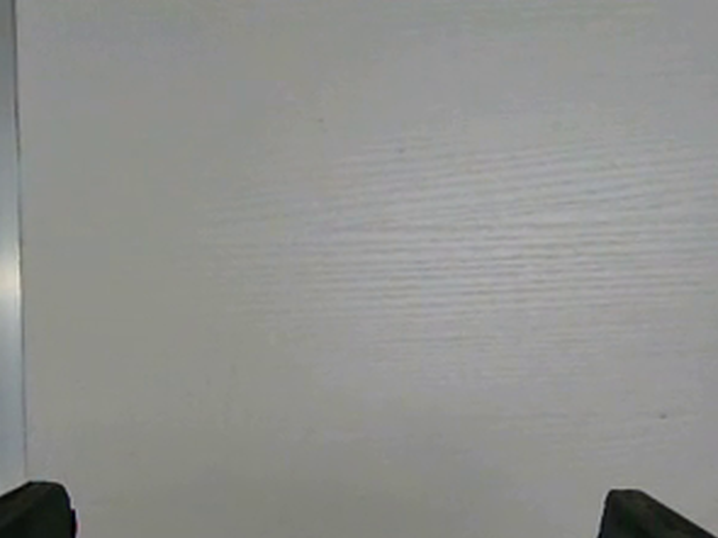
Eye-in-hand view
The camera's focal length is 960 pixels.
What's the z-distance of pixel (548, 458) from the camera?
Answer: 435 mm
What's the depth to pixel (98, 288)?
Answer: 465 mm
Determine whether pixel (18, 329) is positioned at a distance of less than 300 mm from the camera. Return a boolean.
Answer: False
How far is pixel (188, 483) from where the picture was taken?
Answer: 443 mm
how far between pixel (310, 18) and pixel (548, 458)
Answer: 242 mm
